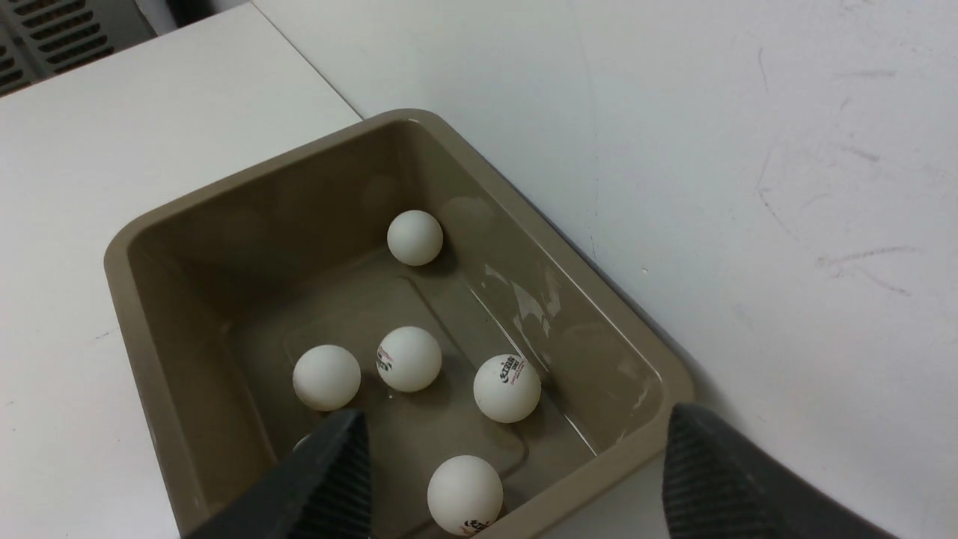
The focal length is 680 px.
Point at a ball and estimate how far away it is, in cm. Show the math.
Location: (464, 495)
Edges: (430, 512), (498, 478)
Size in the image = sqrt((498 - 430)^2 + (512 - 478)^2) = 76 px
Physical size: about 3.9 cm
Distance = focal length * physical size / size in the image = 680 * 3.9 / 76 = 34.9 cm
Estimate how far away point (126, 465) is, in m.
0.416
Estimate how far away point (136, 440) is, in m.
0.426
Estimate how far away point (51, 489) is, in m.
0.410
